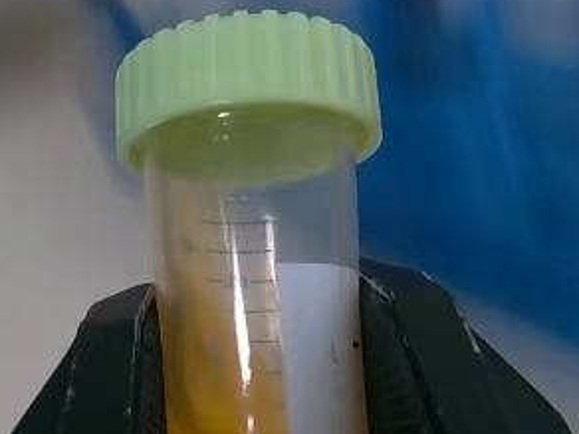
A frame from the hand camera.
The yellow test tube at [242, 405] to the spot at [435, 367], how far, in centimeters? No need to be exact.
The yellow test tube at [242, 405] and the spot at [435, 367] sit about 2 cm from each other.
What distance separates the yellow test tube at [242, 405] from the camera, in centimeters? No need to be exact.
Measured from the camera, the yellow test tube at [242, 405] is 9 cm away.
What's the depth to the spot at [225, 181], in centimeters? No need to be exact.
The spot at [225, 181] lies at roughly 9 cm from the camera.
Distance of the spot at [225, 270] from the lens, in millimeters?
Measured from the camera, the spot at [225, 270] is 91 mm away.
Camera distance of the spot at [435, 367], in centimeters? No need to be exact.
Relative to the camera, the spot at [435, 367] sits at a depth of 8 cm.
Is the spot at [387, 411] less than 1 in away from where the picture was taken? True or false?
false
